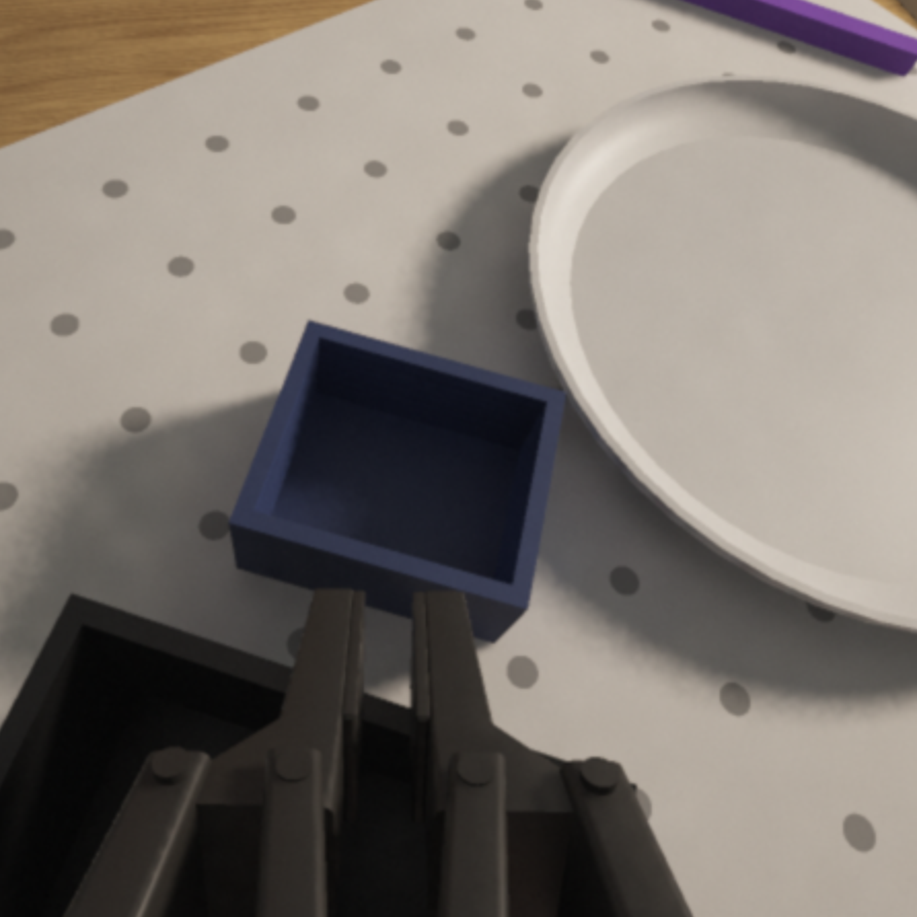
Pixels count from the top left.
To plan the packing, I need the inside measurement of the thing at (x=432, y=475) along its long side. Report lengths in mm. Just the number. 68
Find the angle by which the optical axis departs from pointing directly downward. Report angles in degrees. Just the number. 29
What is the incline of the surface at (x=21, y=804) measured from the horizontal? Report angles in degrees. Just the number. 90
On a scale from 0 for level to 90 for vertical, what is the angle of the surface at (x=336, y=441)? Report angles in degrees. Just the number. 0
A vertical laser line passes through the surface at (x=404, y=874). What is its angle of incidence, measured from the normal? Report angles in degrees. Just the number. 0
